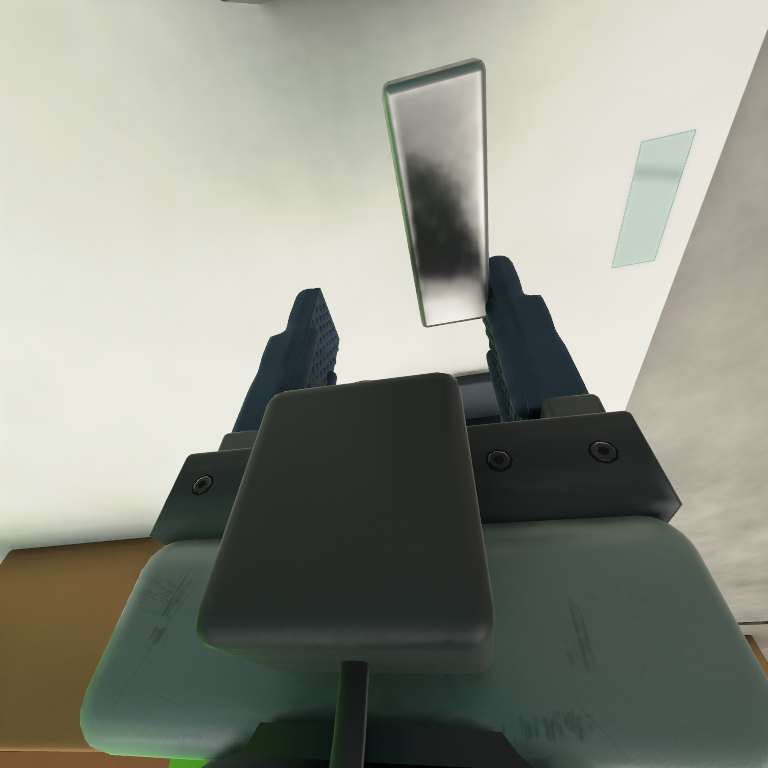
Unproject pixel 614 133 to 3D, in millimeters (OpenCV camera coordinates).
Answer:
(115, -124, 183)

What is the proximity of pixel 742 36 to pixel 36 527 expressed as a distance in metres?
0.809

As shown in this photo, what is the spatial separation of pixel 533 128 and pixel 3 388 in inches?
17.35

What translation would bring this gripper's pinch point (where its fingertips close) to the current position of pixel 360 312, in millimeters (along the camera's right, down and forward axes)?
(-25, -16, 104)

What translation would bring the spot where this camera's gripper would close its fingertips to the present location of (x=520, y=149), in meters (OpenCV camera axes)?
(0.061, -0.086, 0.034)

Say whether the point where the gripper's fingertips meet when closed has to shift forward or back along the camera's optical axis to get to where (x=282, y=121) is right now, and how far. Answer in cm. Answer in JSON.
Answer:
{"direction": "forward", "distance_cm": 2.6}

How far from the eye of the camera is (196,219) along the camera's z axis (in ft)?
0.702

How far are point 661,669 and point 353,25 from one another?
222 millimetres

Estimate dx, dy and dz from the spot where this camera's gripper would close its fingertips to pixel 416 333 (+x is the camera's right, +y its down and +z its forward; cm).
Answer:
(1.6, -0.3, 11.7)

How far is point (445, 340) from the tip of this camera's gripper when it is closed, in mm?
127

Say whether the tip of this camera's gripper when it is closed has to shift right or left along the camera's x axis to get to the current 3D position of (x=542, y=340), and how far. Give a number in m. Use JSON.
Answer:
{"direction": "right", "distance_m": 0.035}

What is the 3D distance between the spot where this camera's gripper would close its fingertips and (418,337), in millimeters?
121

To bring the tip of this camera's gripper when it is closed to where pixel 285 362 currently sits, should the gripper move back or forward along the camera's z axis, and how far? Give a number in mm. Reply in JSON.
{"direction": "back", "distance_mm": 36}

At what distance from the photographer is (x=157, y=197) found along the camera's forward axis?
205 millimetres

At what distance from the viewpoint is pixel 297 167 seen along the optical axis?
7.66 inches

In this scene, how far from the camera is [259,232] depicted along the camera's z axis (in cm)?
21.9

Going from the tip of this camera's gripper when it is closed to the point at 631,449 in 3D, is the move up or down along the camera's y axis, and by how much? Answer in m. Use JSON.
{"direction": "down", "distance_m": 0.045}

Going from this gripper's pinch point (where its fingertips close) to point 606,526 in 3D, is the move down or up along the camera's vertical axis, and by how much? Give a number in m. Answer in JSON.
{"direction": "down", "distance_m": 0.056}

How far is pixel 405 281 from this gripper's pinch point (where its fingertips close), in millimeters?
93

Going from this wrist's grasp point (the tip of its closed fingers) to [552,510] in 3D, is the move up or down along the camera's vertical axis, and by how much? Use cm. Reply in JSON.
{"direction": "down", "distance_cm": 5.5}
